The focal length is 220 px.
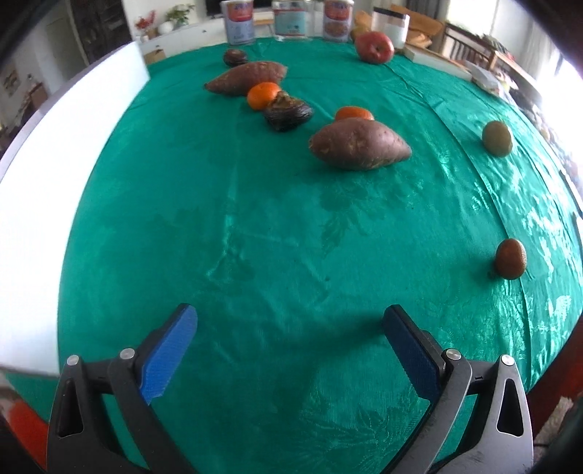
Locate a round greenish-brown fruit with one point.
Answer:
(496, 139)

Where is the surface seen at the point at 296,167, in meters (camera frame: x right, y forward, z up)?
(0.006, 0.162, 0.056)

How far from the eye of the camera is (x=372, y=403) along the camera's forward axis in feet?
0.303

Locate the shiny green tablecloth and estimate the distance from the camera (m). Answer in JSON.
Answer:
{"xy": [255, 233], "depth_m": 0.138}

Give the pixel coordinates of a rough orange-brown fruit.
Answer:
(510, 263)

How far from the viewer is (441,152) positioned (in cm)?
17.5

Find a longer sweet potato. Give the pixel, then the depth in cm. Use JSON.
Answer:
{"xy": [246, 77], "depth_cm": 19.0}

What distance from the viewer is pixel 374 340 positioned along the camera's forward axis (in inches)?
4.25

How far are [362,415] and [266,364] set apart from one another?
0.200 ft

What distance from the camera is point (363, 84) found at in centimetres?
23.4

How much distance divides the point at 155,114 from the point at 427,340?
1.102 feet

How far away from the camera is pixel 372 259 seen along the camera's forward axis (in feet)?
0.422

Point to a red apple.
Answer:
(374, 47)

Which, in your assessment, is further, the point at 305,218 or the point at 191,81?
the point at 191,81

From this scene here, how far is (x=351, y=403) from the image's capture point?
0.093 meters

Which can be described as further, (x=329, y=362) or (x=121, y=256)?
(x=121, y=256)

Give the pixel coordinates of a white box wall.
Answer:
(47, 190)

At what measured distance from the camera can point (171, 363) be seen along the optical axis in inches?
2.99

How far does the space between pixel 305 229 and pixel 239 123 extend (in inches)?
5.13

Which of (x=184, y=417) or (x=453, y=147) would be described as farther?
(x=453, y=147)

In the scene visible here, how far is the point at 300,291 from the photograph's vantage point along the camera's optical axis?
0.122 meters

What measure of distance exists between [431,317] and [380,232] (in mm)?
64

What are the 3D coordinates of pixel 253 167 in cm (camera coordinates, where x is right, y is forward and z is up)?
(-2.7, 16.3, 5.6)
